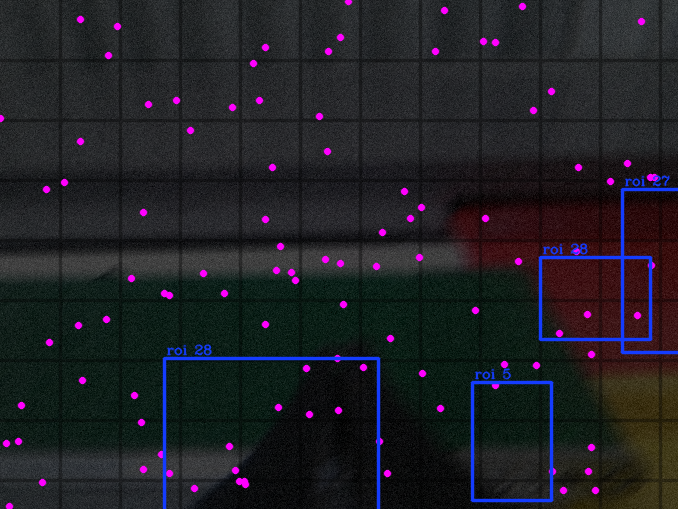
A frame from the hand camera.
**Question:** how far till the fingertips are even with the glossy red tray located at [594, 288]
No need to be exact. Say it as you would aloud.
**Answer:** three hundred twenty-three millimetres

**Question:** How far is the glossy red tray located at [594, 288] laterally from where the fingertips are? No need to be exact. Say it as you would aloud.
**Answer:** right by two hundred twenty-one millimetres

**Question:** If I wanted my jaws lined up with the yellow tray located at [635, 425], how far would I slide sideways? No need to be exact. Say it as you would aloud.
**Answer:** right by one hundred seventy-five millimetres

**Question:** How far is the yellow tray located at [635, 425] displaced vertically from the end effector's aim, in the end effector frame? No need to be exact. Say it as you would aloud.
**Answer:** down by one hundred forty-two millimetres

